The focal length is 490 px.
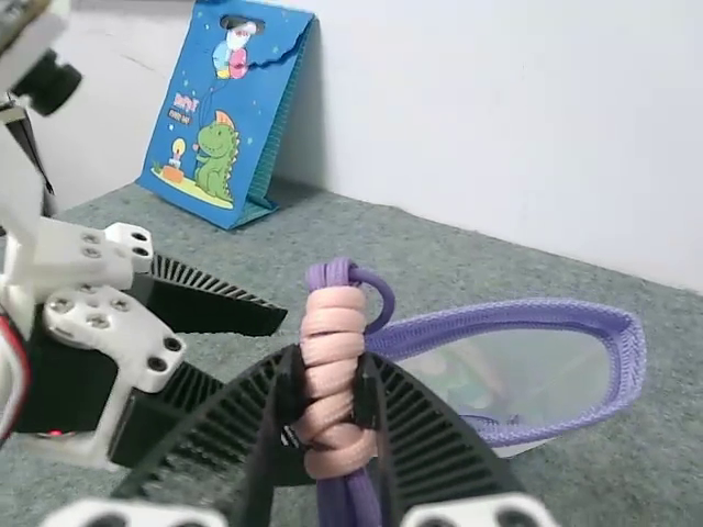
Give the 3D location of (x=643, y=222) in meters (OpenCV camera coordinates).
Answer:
(0.265, -0.039, 0.470)

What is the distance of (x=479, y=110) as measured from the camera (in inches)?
20.00

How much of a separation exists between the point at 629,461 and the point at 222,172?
1.656 ft

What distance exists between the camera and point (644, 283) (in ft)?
1.56

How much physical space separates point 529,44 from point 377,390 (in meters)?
0.44

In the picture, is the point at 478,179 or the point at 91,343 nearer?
the point at 91,343

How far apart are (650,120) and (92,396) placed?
1.520 ft

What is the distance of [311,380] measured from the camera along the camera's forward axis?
0.13 meters

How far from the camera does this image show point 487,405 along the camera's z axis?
0.34 meters

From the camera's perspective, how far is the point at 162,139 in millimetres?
661

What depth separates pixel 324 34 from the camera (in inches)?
22.35

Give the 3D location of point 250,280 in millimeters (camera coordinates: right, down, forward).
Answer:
(-115, 17, 511)

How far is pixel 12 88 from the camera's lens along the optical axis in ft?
0.41

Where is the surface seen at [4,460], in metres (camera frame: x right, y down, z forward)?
(-0.251, 0.138, 0.345)

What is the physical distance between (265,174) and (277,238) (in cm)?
8.2

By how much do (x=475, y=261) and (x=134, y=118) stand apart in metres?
0.68

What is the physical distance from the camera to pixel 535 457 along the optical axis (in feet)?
1.08

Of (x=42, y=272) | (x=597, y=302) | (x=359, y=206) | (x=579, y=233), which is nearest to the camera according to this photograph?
(x=42, y=272)

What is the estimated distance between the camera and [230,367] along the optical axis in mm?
410

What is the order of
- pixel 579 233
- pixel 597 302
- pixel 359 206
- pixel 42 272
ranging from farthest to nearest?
pixel 359 206 → pixel 579 233 → pixel 597 302 → pixel 42 272

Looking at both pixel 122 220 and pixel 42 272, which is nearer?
pixel 42 272

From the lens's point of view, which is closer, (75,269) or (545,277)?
(75,269)

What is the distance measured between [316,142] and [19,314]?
0.55 meters
